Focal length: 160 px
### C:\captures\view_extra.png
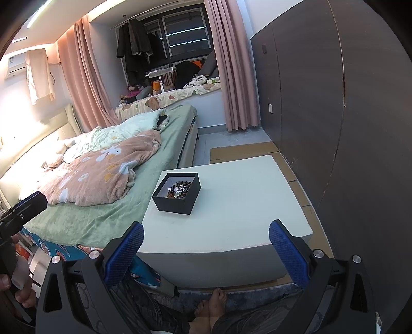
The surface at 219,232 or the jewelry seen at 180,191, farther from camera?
the jewelry seen at 180,191
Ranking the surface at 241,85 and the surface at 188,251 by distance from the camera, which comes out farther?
the surface at 241,85
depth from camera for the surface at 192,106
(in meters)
1.786 m
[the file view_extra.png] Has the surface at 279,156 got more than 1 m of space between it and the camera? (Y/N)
Y
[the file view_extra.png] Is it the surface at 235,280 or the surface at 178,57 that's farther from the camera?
the surface at 178,57
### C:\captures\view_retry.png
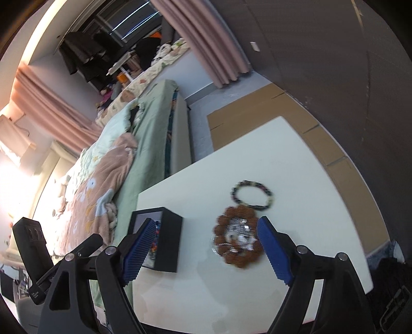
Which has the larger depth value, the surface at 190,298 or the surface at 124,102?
the surface at 124,102
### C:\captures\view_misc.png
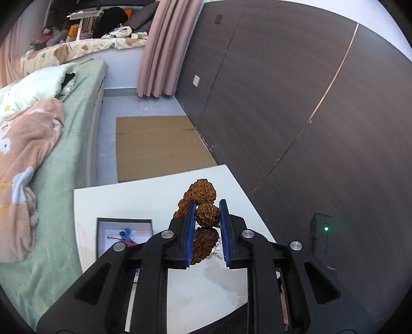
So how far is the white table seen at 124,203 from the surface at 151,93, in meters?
1.629 m
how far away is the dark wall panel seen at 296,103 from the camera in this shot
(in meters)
0.588 m
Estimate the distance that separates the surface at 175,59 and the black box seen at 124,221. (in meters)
1.594 m
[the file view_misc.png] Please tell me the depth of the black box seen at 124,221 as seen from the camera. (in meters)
0.246 m
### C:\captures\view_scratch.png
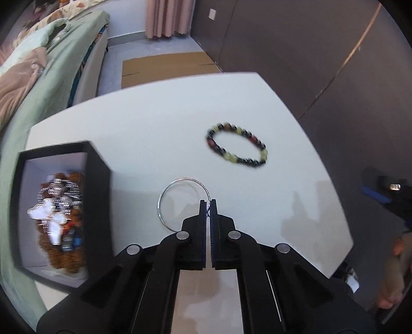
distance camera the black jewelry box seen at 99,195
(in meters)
0.108 m
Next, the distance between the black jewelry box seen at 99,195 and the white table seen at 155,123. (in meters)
0.108 m
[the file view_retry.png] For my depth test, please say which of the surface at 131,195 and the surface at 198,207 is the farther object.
the surface at 131,195
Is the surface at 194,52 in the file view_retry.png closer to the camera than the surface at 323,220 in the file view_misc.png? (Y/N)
N
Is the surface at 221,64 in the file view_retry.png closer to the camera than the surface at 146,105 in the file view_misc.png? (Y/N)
Y
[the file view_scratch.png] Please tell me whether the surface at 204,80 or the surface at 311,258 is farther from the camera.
the surface at 204,80
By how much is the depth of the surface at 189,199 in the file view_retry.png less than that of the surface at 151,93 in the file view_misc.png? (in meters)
1.271 m
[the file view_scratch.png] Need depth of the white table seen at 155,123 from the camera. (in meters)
0.181 m
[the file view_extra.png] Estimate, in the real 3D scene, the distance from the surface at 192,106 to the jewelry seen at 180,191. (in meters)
1.585 m
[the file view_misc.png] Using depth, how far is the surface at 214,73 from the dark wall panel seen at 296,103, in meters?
0.719 m
